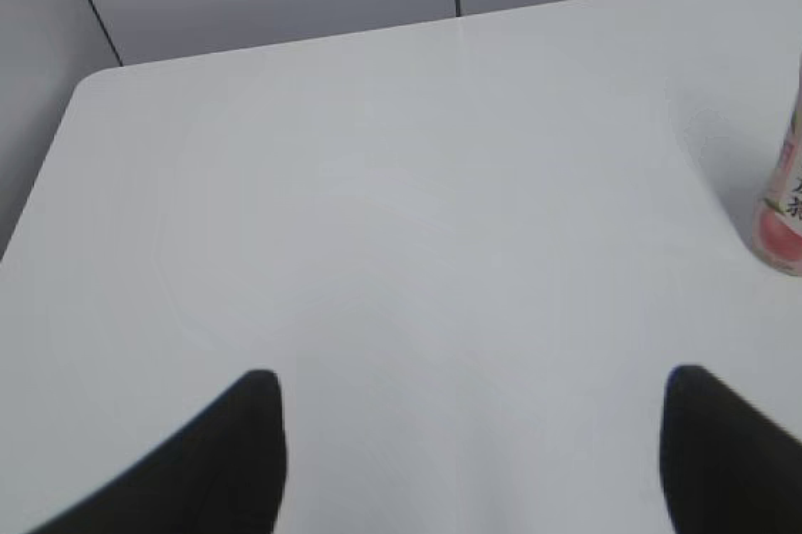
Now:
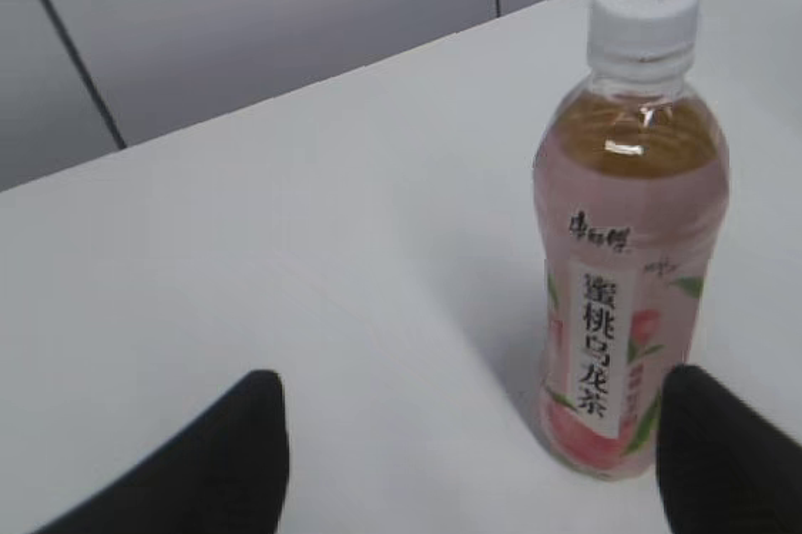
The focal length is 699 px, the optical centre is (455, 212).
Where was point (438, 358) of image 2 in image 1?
[682, 185]
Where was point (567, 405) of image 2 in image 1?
[778, 210]
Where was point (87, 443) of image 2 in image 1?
[451, 177]
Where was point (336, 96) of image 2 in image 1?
[632, 4]
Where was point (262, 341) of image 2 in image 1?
[562, 149]
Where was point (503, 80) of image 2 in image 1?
[774, 15]
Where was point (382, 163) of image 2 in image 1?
[661, 57]
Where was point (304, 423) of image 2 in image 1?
[585, 199]
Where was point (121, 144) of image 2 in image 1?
[459, 12]
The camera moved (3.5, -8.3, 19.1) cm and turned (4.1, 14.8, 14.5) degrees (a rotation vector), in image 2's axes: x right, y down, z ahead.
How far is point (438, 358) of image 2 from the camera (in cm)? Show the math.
Same point in image 1: (682, 185)
Lens distortion: small
Corrected for the turn = (682, 185) rotated by (-4.1, -14.8, -14.5) degrees = (488, 204)
Disparity in y = 204 - 358 = -154 px
Pixels from centre = 204 - 212 = -8 px
Depth = (focal length * move down - pixels from centre * move ahead) / disparity = (699 * (-8.3) - (-8) * 19.1) / (-154) = (-5801.7 - (-152.8)) / (-154) = -5648.9 / (-154) = 36.7 cm
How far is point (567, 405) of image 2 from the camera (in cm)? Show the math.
Same point in image 1: (778, 210)
Lens distortion: small
Corrected for the turn = (778, 210) rotated by (-4.1, -14.8, -14.5) degrees = (576, 205)
Disparity in y = 205 - 405 = -200 px
Pixels from centre = 205 - 212 = -7 px
Depth = (focal length * move down - pixels from centre * move ahead) / disparity = (699 * (-8.3) - (-7) * 19.1) / (-200) = (-5801.7 - (-133.7)) / (-200) = -5668 / (-200) = 28.3 cm
